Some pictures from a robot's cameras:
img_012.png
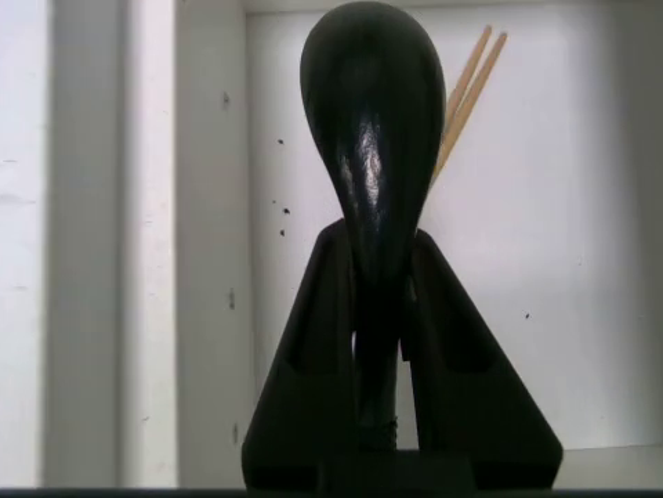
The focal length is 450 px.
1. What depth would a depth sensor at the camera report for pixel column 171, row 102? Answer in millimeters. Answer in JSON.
{"answer_mm": 155}
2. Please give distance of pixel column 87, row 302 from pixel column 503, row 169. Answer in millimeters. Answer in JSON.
{"answer_mm": 231}
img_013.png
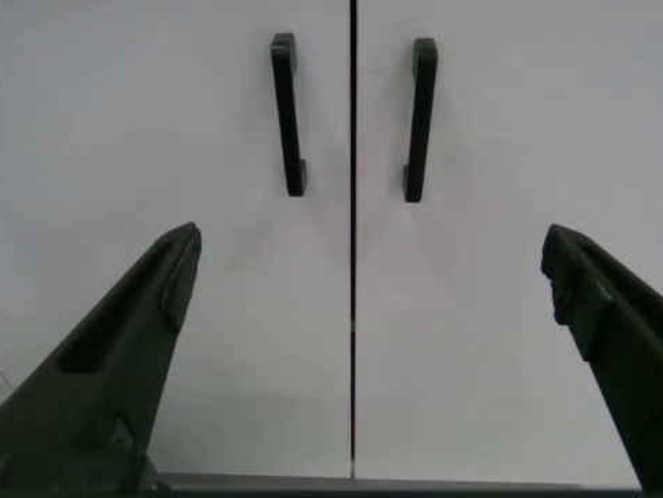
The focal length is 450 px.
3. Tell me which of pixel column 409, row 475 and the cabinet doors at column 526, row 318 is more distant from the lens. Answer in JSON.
{"answer": "pixel column 409, row 475"}
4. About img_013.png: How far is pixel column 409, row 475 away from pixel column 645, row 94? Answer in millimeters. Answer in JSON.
{"answer_mm": 558}
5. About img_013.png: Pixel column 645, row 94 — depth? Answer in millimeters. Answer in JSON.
{"answer_mm": 274}
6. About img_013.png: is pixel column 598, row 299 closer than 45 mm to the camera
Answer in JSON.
{"answer": false}
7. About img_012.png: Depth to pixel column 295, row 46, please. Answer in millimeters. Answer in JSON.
{"answer_mm": 292}
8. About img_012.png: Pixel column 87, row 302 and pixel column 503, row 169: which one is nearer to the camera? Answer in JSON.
{"answer": "pixel column 87, row 302"}
